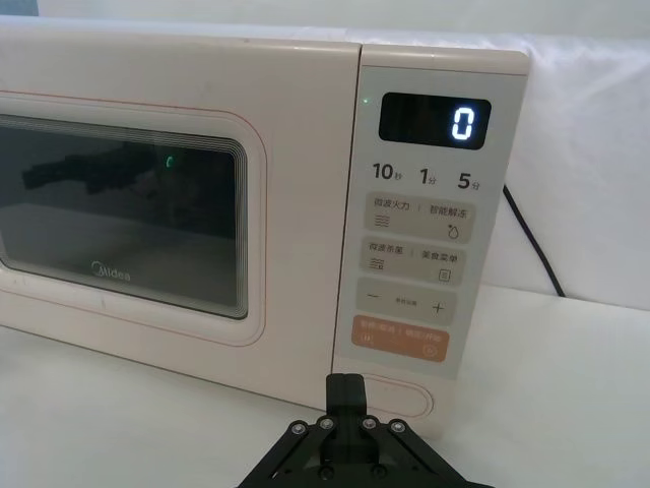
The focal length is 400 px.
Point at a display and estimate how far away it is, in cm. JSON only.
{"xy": [436, 121], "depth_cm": 20.0}
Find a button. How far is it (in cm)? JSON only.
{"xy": [401, 398], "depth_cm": 26.4}
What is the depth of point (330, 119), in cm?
21.3
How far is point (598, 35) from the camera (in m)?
0.418
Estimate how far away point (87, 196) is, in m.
0.283
